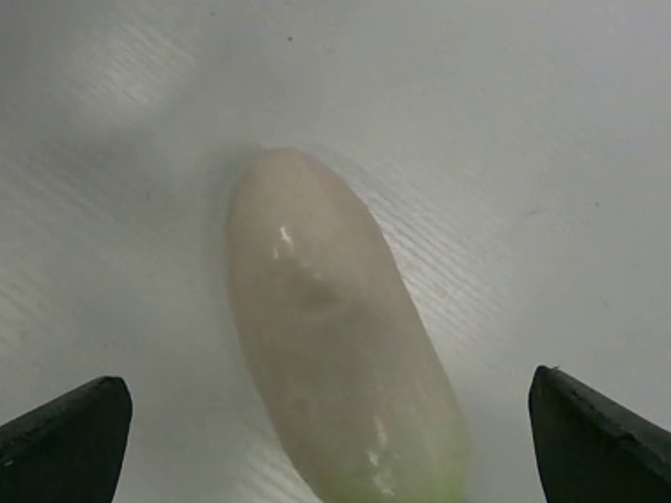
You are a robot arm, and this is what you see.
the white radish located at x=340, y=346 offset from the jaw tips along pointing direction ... 3.9 cm
